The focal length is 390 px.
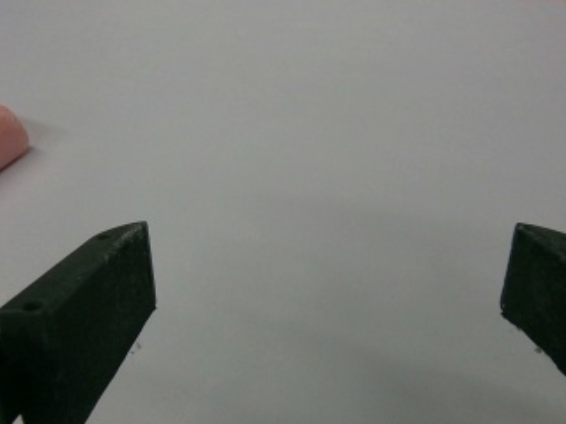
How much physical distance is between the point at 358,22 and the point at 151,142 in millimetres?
200

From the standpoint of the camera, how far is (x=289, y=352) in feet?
0.431

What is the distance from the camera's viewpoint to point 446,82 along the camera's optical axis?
24.0 centimetres

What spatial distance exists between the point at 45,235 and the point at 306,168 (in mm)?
124

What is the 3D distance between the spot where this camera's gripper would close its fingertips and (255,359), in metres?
0.052

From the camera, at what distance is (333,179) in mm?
187

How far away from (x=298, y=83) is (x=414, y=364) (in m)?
0.186

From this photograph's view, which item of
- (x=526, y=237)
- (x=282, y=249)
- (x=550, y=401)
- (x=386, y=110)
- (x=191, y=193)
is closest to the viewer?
(x=526, y=237)

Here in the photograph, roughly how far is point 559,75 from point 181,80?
246 mm

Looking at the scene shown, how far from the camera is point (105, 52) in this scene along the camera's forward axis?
299mm

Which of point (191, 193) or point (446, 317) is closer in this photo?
point (446, 317)

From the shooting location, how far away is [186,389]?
125mm

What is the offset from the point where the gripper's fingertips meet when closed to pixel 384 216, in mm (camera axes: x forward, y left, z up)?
(57, -33, 4)

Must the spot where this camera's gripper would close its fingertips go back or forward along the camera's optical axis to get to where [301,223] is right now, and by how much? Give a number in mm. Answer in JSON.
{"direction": "forward", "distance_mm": 58}

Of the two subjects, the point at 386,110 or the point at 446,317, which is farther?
the point at 386,110

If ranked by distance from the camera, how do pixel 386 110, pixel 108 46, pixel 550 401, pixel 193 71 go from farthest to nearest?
pixel 108 46 → pixel 193 71 → pixel 386 110 → pixel 550 401

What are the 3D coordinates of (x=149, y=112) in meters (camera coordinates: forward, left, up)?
(0.238, 0.082, 0.061)

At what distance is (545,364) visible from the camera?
12.2 centimetres

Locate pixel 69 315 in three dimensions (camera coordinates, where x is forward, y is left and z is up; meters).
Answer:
(0.062, 0.034, -0.016)

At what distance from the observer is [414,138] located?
20.4 centimetres

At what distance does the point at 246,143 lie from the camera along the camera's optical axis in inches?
8.27

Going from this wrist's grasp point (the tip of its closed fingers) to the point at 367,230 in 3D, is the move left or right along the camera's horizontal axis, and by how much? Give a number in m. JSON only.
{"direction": "right", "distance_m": 0.024}

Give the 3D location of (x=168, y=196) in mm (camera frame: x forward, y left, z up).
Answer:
(186, 55, 7)

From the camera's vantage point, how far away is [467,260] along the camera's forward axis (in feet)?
0.495

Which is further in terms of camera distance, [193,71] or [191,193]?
[193,71]

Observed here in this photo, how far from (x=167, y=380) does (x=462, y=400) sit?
0.095 m

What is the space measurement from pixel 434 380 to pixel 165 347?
9.1 centimetres
